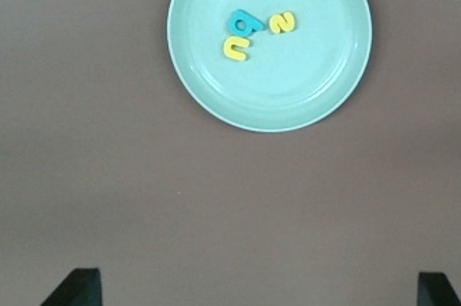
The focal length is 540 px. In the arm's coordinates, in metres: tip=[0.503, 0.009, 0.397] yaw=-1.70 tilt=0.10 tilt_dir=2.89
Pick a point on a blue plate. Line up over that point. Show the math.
Blue plate: at (298, 75)
Where the gripper would land: (290, 62)
Gap right in the image ~ 0.008 m
Gap up in the image ~ -0.014 m
Image right, in the arm's axes = (cos(yaw), sin(yaw)) = (cos(-1.70), sin(-1.70)) = (-0.129, -0.992)
Image up, in the arm's axes = (-sin(yaw), cos(yaw)) = (0.992, -0.129)
Move = gap right * image right + gap up * image up = 0.008 * (-0.129, -0.992) + (-0.014) * (0.992, -0.129) = (-0.015, -0.006) m
New position = tip + move = (0.503, 0.009) + (-0.015, -0.006) = (0.488, 0.003) m
Distance to move = sqrt((-0.015)**2 + (-0.006)**2) = 0.016 m
Lined up before the move (within 0.02 m)? 0.016 < 0.02, so yes
